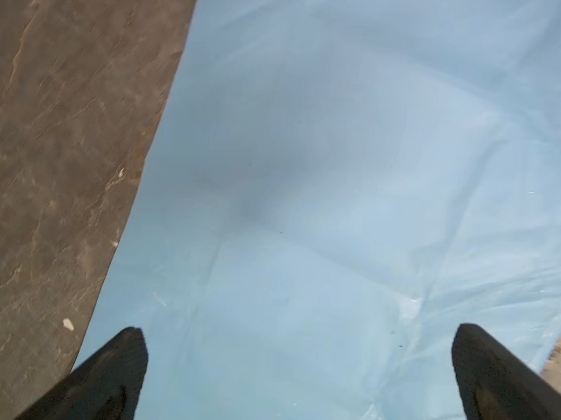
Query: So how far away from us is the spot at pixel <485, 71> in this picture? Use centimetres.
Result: 16.8 cm.
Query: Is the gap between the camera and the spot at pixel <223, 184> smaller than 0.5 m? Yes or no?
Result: Yes.
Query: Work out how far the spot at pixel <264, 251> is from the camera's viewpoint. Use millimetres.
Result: 214 mm.
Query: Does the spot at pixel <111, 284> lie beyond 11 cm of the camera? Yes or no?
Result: Yes.
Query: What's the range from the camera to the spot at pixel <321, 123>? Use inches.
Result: 7.7 in.
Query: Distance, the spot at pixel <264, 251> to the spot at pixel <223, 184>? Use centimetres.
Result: 5.0 cm.
